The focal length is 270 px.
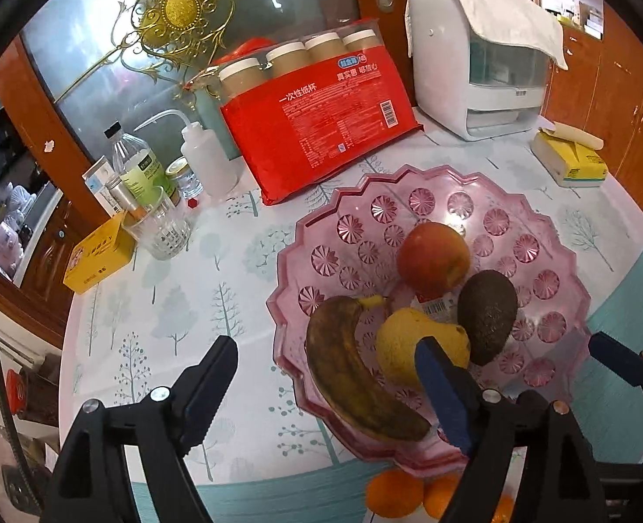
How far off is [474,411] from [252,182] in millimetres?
428

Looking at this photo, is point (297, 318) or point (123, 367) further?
point (123, 367)

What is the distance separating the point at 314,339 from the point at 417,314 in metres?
0.074

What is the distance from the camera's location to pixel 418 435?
132 millimetres

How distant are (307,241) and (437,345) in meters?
0.164

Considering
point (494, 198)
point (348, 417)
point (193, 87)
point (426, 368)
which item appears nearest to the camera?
point (426, 368)

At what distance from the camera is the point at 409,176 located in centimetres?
26.2

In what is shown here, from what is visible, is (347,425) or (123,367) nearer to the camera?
(347,425)

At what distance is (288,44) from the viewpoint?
26.7 centimetres

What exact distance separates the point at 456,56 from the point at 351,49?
15.5 cm

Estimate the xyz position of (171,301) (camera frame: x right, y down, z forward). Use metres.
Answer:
(-0.198, 0.051, 0.313)

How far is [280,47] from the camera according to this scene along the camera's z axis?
266mm

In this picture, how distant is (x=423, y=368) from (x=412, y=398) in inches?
4.02

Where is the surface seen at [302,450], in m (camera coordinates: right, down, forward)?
(-0.017, 0.164, 0.192)

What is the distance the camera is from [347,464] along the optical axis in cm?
17.8

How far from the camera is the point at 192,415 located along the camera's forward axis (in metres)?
0.066

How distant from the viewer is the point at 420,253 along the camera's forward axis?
21.6 cm

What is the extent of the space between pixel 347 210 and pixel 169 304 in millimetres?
254

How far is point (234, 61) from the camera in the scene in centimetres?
25.5

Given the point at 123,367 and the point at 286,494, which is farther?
the point at 123,367

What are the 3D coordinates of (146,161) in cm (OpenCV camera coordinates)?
(-28.7, -16.6, 35.3)

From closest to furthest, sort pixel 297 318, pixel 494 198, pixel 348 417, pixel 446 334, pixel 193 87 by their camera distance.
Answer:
pixel 348 417
pixel 446 334
pixel 297 318
pixel 494 198
pixel 193 87

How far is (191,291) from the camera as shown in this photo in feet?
1.037
